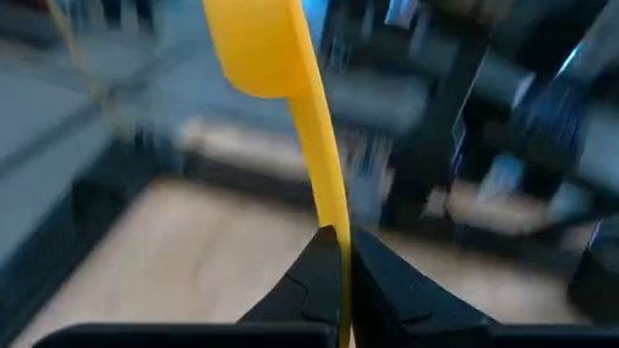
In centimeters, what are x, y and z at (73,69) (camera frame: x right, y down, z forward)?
(-164.2, -72.6, 269.7)

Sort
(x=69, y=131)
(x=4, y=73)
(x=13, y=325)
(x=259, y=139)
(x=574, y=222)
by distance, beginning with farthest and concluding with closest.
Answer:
(x=4, y=73), (x=69, y=131), (x=259, y=139), (x=574, y=222), (x=13, y=325)

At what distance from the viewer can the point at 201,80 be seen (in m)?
2.877

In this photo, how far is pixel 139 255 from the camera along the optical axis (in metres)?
0.443

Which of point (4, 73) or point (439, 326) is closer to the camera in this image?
point (439, 326)

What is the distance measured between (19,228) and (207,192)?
1.370 m

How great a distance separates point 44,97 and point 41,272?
241.5 centimetres

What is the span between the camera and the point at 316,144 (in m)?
0.099

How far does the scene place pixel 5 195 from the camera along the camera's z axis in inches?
64.05

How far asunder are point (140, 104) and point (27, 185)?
0.900 metres

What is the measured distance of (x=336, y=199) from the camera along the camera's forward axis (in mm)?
98

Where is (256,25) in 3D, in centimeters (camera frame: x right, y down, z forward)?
(-1.3, -3.7, 9.8)

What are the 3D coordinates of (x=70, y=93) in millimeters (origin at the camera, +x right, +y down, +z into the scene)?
(-1482, -498, 2408)

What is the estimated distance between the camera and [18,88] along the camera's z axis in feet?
7.693

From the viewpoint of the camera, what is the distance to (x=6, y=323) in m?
0.335

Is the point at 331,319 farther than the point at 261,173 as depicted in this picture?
No

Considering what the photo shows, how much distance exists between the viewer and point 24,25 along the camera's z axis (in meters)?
3.152

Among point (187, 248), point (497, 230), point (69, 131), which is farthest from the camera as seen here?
point (69, 131)

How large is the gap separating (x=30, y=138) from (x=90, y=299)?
2.010 m

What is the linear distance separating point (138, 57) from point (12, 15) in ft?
4.213

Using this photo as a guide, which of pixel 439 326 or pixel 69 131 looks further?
pixel 69 131

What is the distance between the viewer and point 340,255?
0.086 m

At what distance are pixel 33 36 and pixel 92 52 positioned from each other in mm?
520
